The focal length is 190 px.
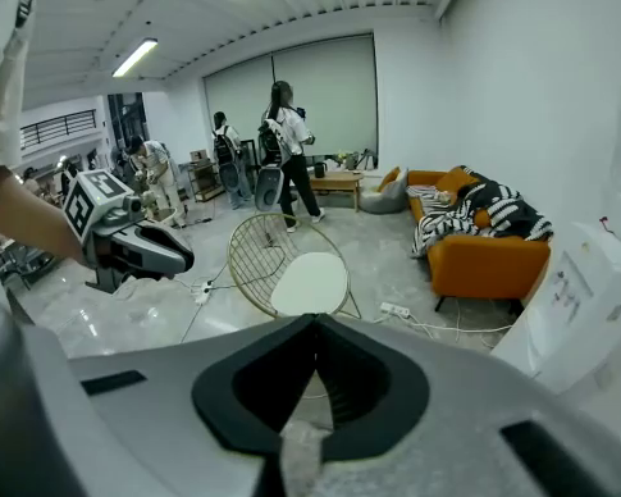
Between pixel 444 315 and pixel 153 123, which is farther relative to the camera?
pixel 153 123

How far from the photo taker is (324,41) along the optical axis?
197.1cm

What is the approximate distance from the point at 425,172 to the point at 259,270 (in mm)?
2229

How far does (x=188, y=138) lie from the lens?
3482mm

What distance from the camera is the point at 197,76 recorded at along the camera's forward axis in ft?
8.629

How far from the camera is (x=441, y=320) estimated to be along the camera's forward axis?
1.079 m

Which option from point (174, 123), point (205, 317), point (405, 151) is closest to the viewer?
point (205, 317)

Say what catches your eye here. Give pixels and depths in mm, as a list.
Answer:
- orange sofa (484, 251): 809 mm

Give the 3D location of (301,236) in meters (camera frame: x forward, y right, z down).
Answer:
(2.141, -0.100, -0.134)

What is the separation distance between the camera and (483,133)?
1.264 meters

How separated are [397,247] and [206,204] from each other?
3407 millimetres

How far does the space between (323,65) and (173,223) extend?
339.9 cm

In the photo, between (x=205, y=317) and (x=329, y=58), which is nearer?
(x=205, y=317)

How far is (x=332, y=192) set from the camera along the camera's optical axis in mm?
3226

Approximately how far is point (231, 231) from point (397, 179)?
7.289 feet

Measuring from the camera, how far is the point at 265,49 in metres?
2.141

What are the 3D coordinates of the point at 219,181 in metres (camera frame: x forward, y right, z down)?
(3.961, -2.067, -1.467)

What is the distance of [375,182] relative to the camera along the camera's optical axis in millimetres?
2689
